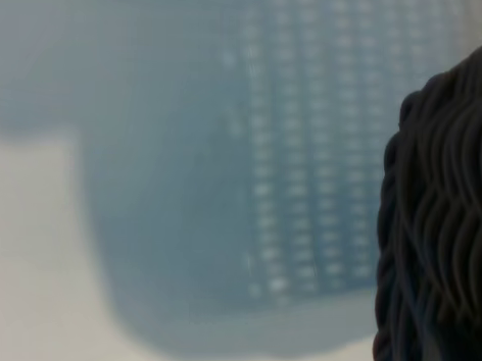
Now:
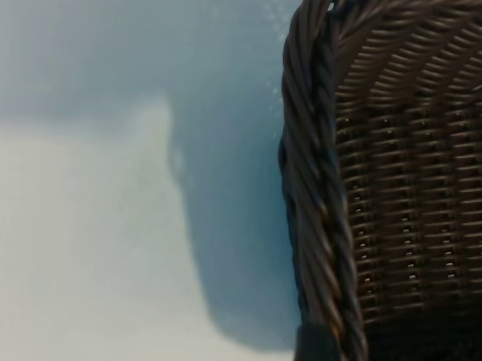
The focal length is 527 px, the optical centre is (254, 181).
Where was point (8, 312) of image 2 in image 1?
[51, 291]
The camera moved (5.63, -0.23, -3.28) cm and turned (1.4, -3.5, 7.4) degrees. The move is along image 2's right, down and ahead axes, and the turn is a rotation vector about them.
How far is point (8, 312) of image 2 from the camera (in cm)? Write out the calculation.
Match in image 1: (51, 291)
Lens distortion: small
Corrected for the turn = (51, 291) rotated by (-1.4, 3.5, -7.4) degrees = (102, 325)
Shift in x = 102 - 8 = 94 px
Pixels from centre = 102 - 254 = -152 px
Depth = (focal length * move right - pixels from centre * move ahead) / shift = (527 * 5.63 - (-152) * (-3.28)) / 94 = (2967.01 - 498.56) / 94 = 2468.45 / 94 = 26.3 cm
